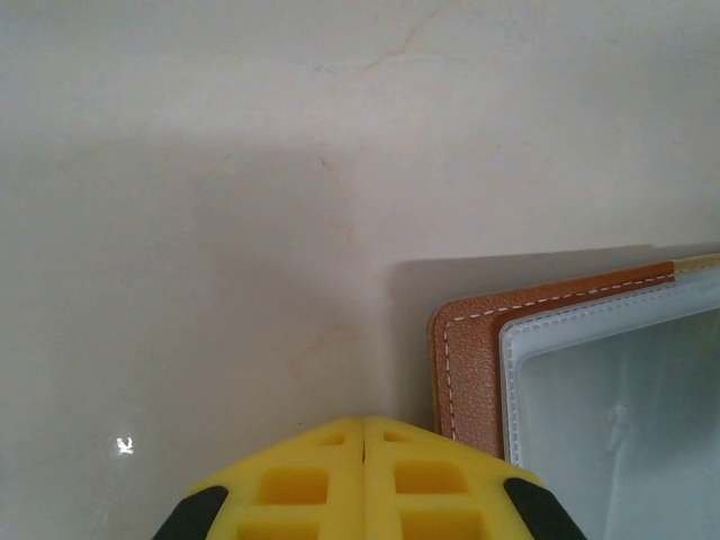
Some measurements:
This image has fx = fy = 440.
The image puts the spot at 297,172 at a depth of 7.6 centimetres.
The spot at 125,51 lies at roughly 6.9 centimetres from the camera.
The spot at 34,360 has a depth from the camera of 7.3 centimetres.
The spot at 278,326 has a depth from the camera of 8.0 centimetres.
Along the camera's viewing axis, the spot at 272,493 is 6.6 centimetres out.
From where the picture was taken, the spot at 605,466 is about 10.2 centimetres away.
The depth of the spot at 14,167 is 6.9 centimetres.
